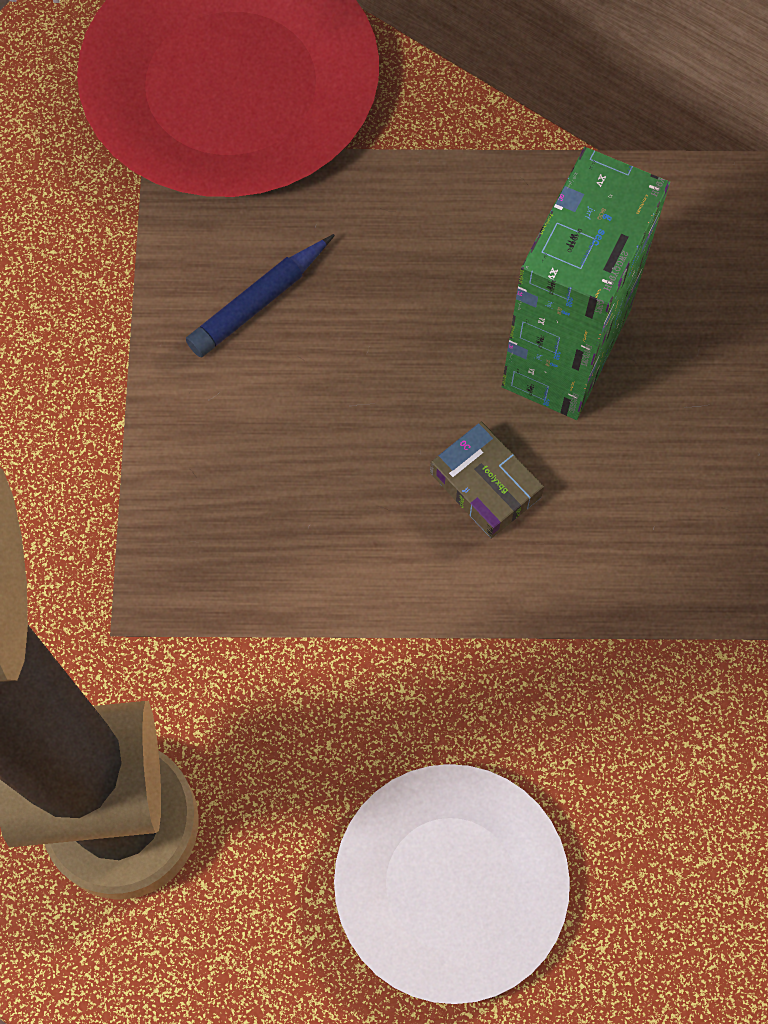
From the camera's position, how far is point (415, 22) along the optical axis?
1747 millimetres

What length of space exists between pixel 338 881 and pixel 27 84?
2.172 feet

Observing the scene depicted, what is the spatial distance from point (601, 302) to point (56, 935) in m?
0.527

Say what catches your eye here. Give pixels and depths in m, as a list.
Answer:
- box [486,479]: 1.107 m

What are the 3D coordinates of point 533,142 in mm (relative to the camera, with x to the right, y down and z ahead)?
(115, -284, 1231)

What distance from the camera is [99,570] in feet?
3.634

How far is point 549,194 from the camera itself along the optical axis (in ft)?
3.984

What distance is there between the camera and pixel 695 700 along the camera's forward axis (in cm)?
107.6

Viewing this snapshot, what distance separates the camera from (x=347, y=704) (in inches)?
42.30

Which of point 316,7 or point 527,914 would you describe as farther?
point 316,7

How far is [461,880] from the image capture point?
102.9 cm

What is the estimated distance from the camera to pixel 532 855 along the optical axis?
102.9 cm

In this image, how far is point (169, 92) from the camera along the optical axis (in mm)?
1241

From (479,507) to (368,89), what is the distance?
1.149 ft

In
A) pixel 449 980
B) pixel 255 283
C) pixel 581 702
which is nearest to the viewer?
pixel 449 980

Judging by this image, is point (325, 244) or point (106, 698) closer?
point (106, 698)

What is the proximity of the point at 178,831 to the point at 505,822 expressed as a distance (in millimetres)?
210

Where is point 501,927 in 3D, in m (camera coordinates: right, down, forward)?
(0.075, 0.264, 1.019)
